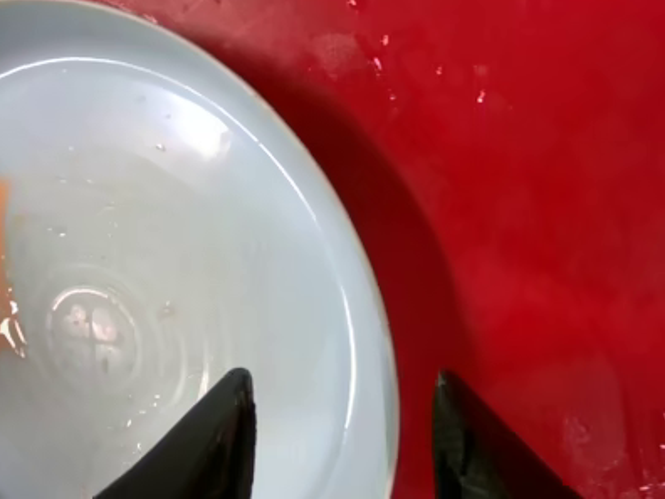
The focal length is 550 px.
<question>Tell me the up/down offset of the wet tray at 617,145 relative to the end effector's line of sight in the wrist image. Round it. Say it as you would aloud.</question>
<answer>three centimetres up</answer>
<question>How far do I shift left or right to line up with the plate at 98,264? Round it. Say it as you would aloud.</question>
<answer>seven centimetres to the left</answer>
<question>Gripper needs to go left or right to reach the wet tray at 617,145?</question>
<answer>right</answer>
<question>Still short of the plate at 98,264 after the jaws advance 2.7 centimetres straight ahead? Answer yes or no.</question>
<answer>yes</answer>
